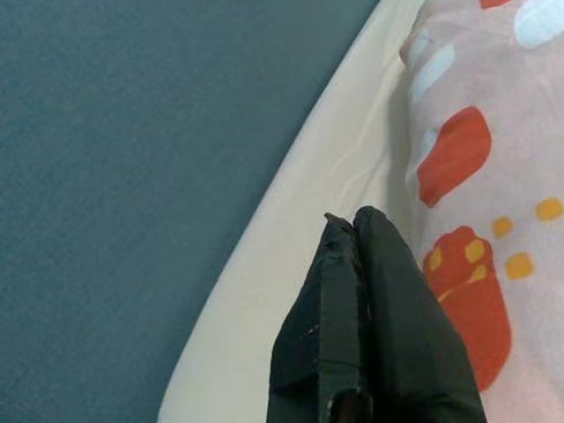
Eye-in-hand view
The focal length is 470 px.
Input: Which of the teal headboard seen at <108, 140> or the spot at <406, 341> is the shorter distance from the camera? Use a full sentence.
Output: Checking the teal headboard seen at <108, 140> against the spot at <406, 341>, the one with less depth is the spot at <406, 341>.
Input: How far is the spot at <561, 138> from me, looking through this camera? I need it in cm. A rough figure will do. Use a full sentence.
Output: In camera coordinates, the spot at <561, 138> has a depth of 18 cm.
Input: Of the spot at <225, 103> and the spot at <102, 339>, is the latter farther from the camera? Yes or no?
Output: No.
